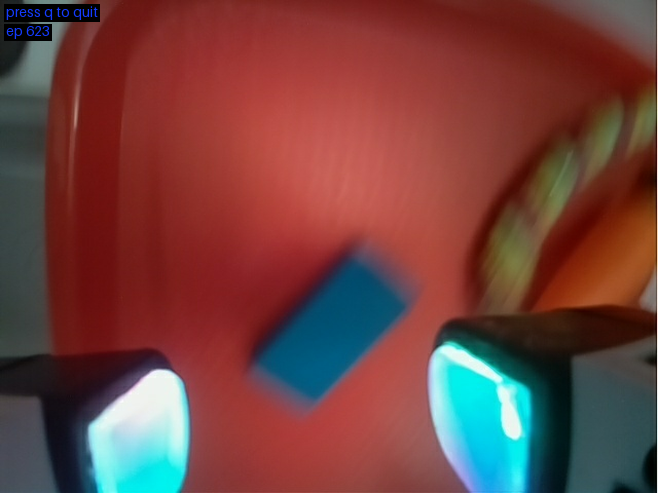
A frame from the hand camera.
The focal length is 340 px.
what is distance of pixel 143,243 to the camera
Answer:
12.0 centimetres
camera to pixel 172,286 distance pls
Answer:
12.5 centimetres
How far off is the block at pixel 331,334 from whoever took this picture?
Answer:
12.7 centimetres
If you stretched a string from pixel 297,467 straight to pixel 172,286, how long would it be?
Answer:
9.8 centimetres
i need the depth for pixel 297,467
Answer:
14.7 centimetres
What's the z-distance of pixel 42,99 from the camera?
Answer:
10.8 centimetres
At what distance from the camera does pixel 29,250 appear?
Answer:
11.9 centimetres
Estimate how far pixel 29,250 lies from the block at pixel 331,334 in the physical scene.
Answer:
11.7 centimetres
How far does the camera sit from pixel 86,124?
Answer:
11.0 centimetres
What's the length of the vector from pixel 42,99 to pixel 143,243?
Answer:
6.1 centimetres
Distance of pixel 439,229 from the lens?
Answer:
13.1 centimetres
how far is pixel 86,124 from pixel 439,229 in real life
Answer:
13.2 centimetres
